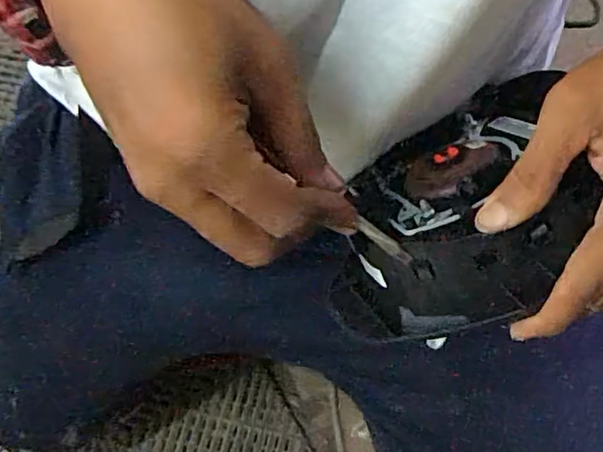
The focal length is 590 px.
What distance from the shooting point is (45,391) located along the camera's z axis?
556mm

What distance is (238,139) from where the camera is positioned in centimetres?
23.3

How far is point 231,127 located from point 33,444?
50.4cm

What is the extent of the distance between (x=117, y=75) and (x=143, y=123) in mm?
24

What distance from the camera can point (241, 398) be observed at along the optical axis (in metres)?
0.71

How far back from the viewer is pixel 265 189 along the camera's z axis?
0.24 m

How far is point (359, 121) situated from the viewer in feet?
1.04

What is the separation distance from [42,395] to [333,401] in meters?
0.33

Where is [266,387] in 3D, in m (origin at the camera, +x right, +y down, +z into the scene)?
(-0.041, 0.201, 0.714)

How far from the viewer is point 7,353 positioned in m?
0.52

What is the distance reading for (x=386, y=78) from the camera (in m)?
0.29

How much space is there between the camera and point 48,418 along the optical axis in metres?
0.57

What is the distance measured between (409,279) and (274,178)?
0.333ft

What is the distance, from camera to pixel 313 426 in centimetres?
70.3

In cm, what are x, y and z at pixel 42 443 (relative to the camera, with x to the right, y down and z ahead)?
(-25.4, 21.9, 59.4)

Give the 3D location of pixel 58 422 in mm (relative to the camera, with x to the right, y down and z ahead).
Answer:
(-232, 193, 579)
